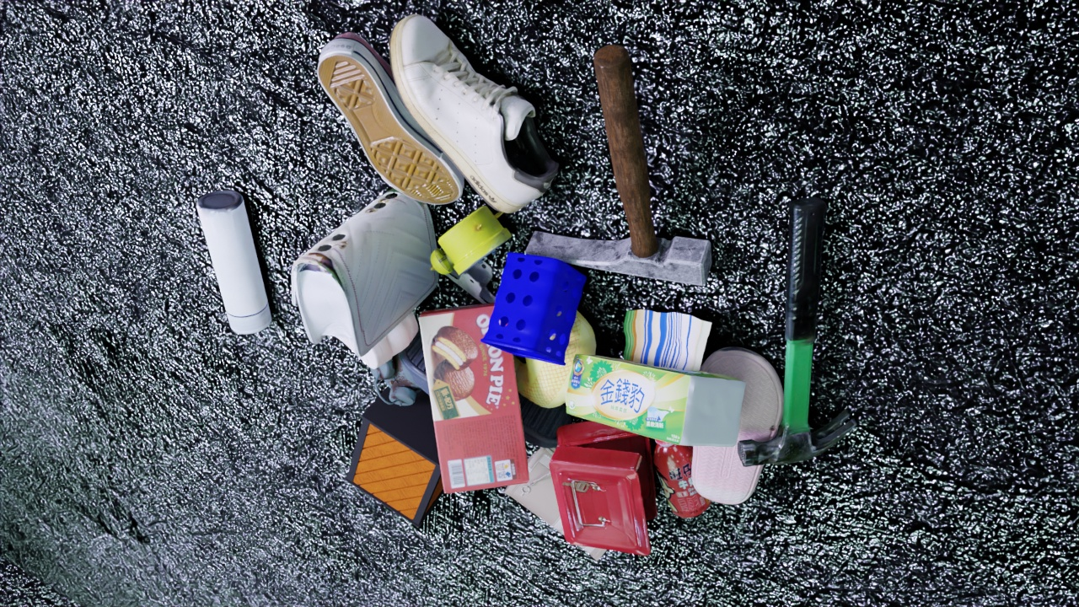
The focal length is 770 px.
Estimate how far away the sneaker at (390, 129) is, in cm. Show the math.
Edge pixels: (330, 40), (441, 204)
Actual span across the line of sight: about 23.0 cm
Apparent span = sqrt((441 - 330)^2 + (204 - 40)^2) = 198 px
Depth = focal length * actual span / apparent span = 770 * 23.0 / 198 = 89.4 cm
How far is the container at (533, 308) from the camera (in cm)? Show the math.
Edge pixels: (547, 256), (521, 357)
Actual span across the line of sight: about 12.5 cm
Apparent span = sqrt((547 - 521)^2 + (357 - 256)^2) = 104 px
Depth = focal length * actual span / apparent span = 770 * 12.5 / 104 = 92.5 cm
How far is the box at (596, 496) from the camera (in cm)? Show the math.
Edge pixels: (604, 424), (604, 549)
Actual span across the line of sight: about 16.9 cm
Apparent span = 549 - 424 = 125 px
Depth = focal length * actual span / apparent span = 770 * 16.9 / 125 = 104.1 cm
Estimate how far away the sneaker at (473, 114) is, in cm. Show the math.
Edge pixels: (398, 22), (543, 193)
Actual span across the line of sight: about 24.3 cm
Apparent span = sqrt((543 - 398)^2 + (193 - 22)^2) = 224 px
Depth = focal length * actual span / apparent span = 770 * 24.3 / 224 = 83.5 cm
